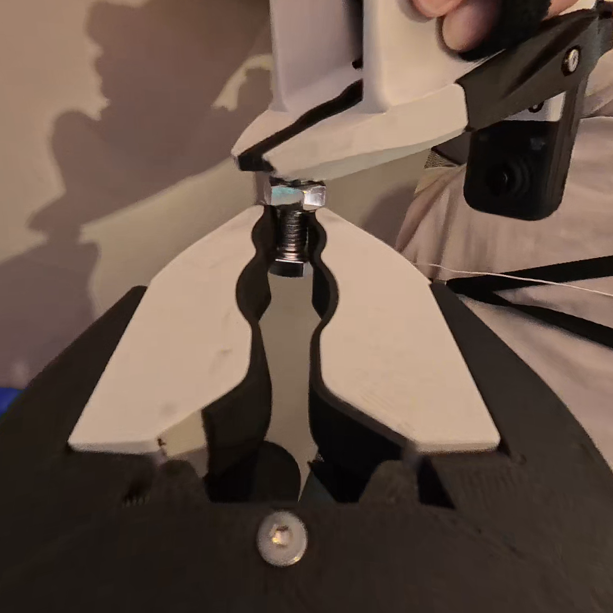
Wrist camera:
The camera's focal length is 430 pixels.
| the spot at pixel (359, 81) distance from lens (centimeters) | 13 |
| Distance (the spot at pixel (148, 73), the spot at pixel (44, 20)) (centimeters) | 7 |
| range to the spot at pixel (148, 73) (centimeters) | 28 |
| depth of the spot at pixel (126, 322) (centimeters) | 9 |
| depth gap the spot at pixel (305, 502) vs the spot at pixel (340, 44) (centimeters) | 31 |
